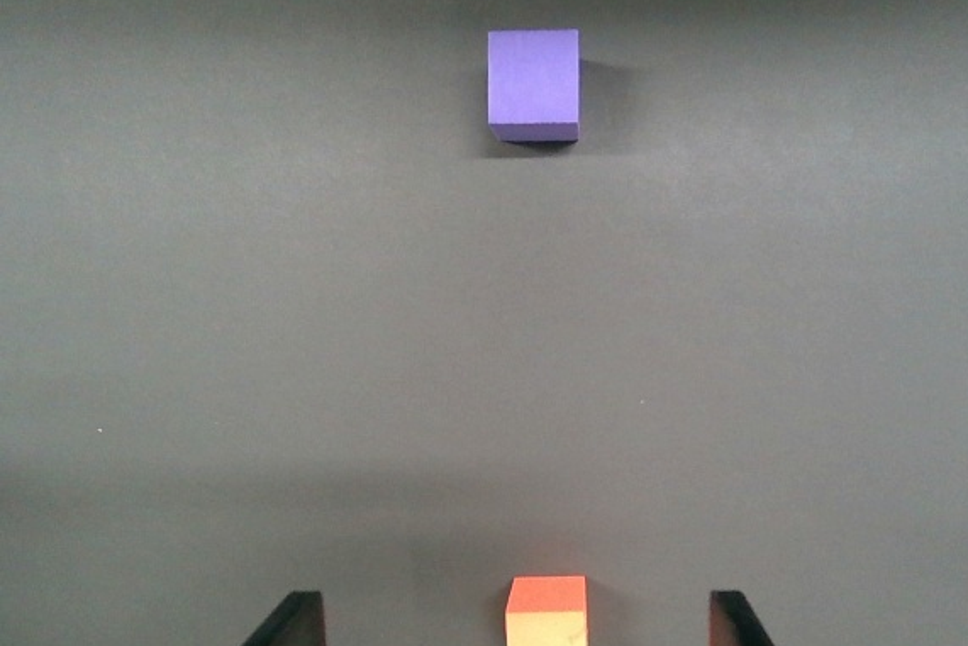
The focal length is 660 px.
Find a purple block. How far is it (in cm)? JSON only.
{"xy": [533, 61], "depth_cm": 44.5}
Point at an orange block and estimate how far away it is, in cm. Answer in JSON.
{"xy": [548, 607], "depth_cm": 51.5}
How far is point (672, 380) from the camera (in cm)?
52.6
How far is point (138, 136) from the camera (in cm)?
52.2
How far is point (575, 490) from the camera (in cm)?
54.5
